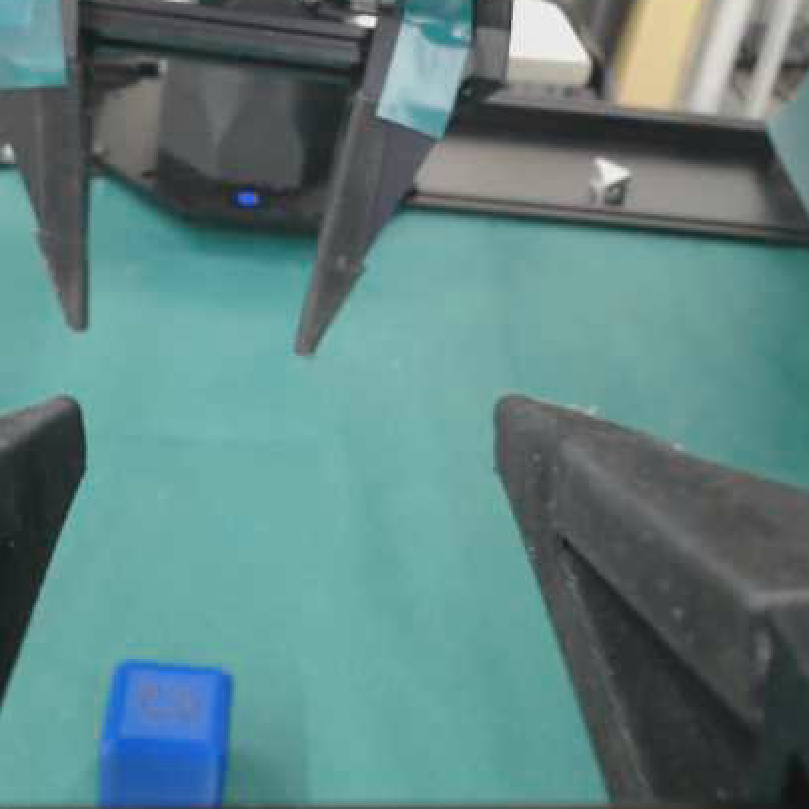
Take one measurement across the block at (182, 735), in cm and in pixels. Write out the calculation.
True span: about 3.9 cm
Opposite edges: (103, 732), (229, 738)
Apparent span = sqrt((229 - 103)^2 + (738 - 732)^2) = 126 px
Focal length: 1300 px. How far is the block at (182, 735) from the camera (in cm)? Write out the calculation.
Distance from the camera = focal length * true span / apparent span = 1300 * 3.9 / 126 = 40.2 cm
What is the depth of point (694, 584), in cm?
9.8
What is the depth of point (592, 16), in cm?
190.0
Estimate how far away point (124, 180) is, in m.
0.745
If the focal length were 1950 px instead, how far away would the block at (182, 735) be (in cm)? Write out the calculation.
Distance from the camera = focal length * true span / apparent span = 1950 * 3.9 / 126 = 60.4 cm
